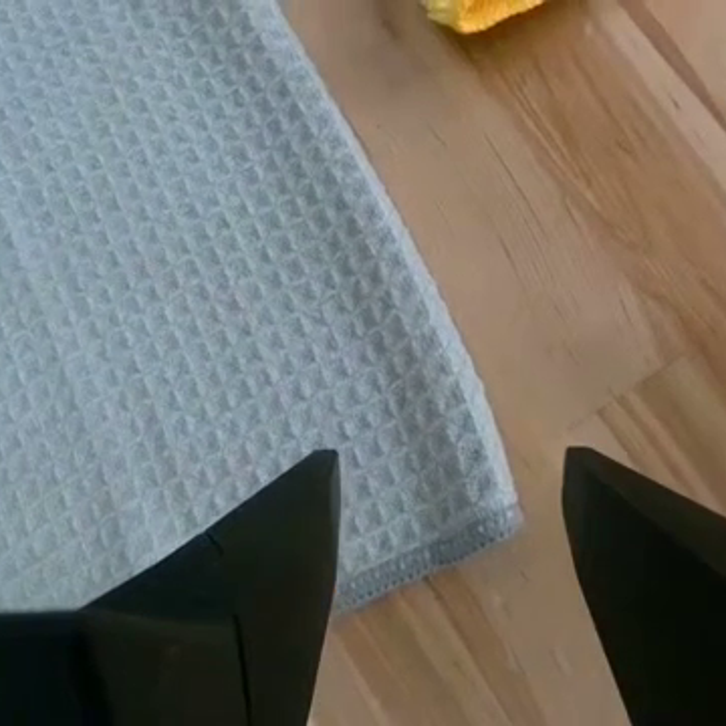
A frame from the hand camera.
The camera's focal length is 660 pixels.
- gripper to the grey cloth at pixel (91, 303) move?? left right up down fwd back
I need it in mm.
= 99 left, 6 up and 88 forward
